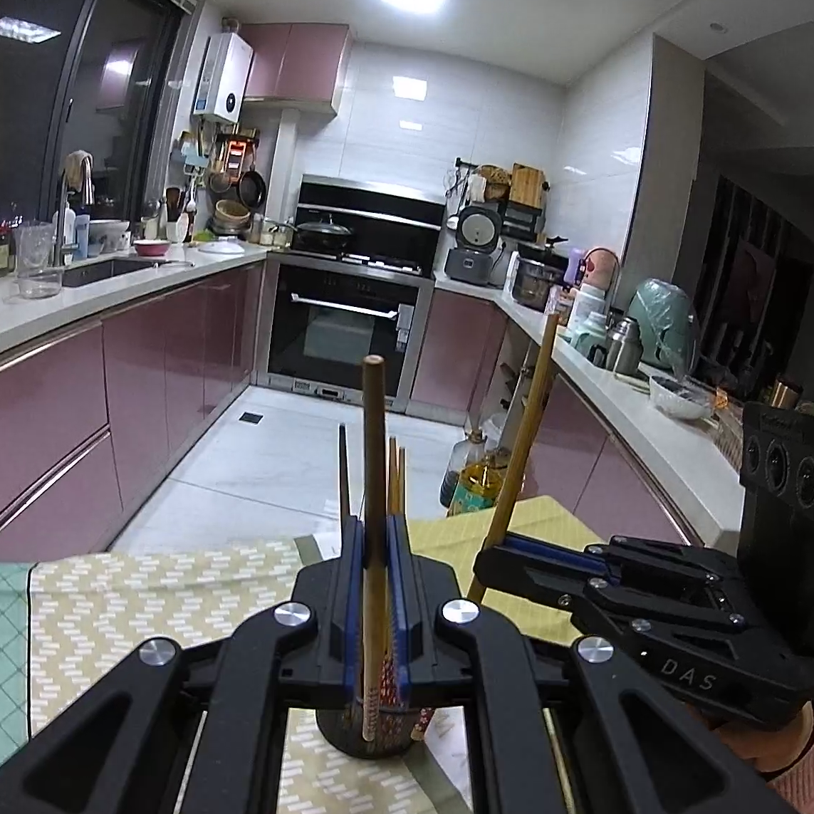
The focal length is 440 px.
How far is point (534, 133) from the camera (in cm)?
226.9
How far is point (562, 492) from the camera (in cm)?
107.4
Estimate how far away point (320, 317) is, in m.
2.349
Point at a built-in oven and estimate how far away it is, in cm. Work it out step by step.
Position in the image: (325, 314)
Endpoints: (328, 397), (352, 263)
Size in the image = √((352 - 328)² + (397 - 263)²) = 136 px
Physical size ≈ 77.0 cm
Depth = focal length · physical size / size in the image = 440 · 77.0 / 136 = 249.1 cm
